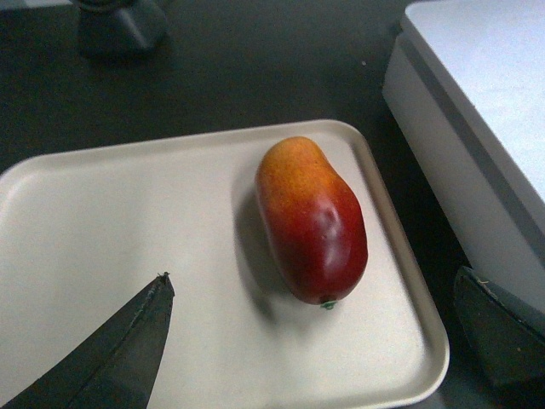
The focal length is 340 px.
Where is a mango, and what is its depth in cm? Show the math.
Location: (311, 220)
Endpoints: (267, 233), (360, 205)
Apparent span = sqrt((360 - 267)^2 + (233 - 205)^2) = 97 px
Actual span: about 5.7 cm
Depth = focal length * actual span / apparent span = 340 * 5.7 / 97 = 20.0 cm
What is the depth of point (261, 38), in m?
0.411
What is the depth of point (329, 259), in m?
0.179
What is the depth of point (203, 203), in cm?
26.5
